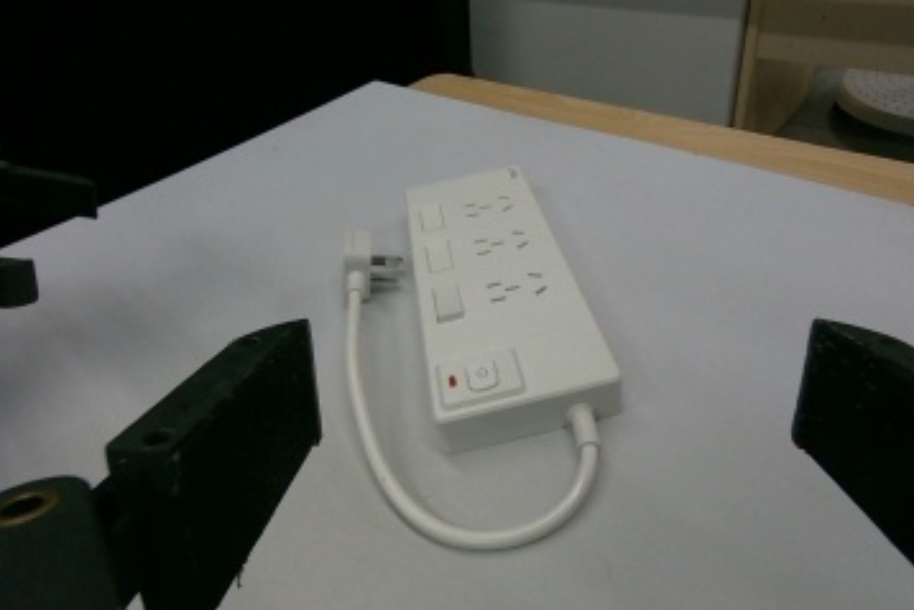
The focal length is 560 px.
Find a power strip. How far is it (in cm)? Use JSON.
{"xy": [522, 363], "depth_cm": 25.8}
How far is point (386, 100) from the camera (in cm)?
60.3
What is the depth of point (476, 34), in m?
1.743
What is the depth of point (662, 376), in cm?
27.4
